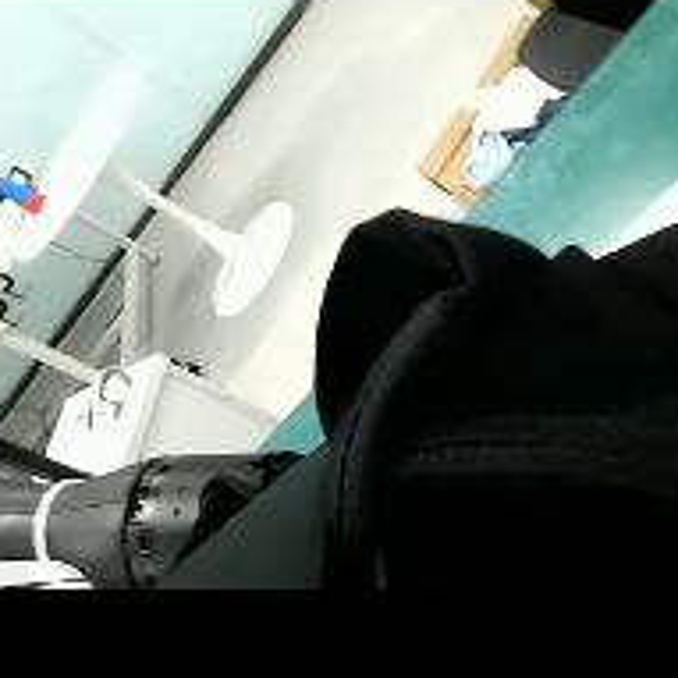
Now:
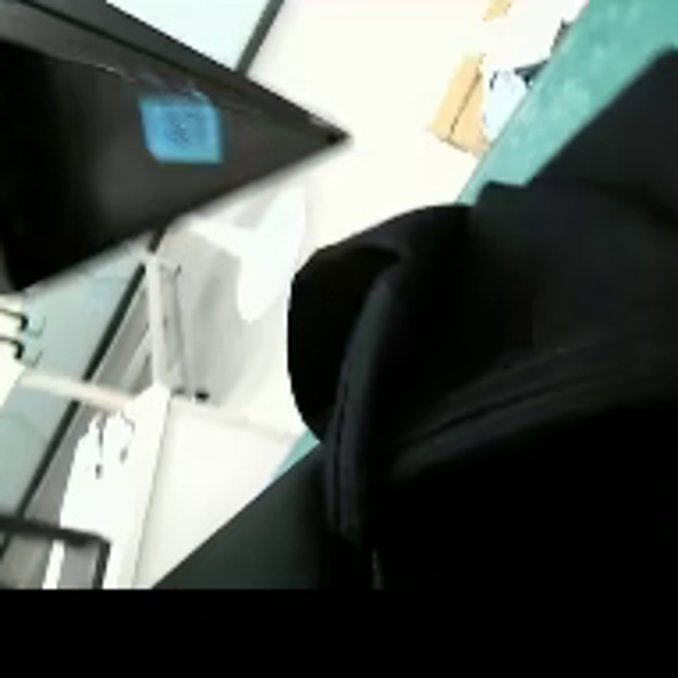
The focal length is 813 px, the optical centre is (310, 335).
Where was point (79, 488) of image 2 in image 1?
[69, 435]
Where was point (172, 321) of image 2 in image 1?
[145, 306]
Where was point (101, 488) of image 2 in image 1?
[92, 436]
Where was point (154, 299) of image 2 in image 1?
[132, 282]
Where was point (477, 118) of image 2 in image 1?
[463, 167]
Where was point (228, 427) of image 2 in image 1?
[214, 399]
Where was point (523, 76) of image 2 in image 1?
[508, 138]
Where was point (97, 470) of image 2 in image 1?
[90, 420]
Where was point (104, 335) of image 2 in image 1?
[72, 311]
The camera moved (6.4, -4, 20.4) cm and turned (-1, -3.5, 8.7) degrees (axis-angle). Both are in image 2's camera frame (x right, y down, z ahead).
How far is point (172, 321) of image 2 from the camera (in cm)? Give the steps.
Same point in image 1: (145, 306)
Lens distortion: small
With the camera's turn undone = (145, 306) rotated by (1, 3.5, -8.7) degrees = (192, 314)
Disparity in x = 192 − 172 = 20 px
Pixels from centre = 192 − 310 = -118 px
Depth = (focal length × move right − pixels from centre × move ahead) / disparity = (813 × 6.4 − (-118) × 20.4) / 20 = (5203.2 − (-2407.2)) / 20 = 7610.4 / 20 = 380.5 cm
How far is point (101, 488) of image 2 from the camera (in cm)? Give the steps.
Same point in image 1: (92, 436)
Lens distortion: small
With the camera's turn undone = (92, 436) rotated by (1, 3.5, -8.7) degrees = (161, 448)
Disparity in x = 161 − 101 = 60 px
Pixels from centre = 161 − 310 = -149 px
Depth = (focal length × move right − pixels from centre × move ahead) / disparity = (813 × 6.4 − (-149) × 20.4) / 60 = (5203.2 − (-3039.6)) / 60 = 8242.8 / 60 = 137.4 cm
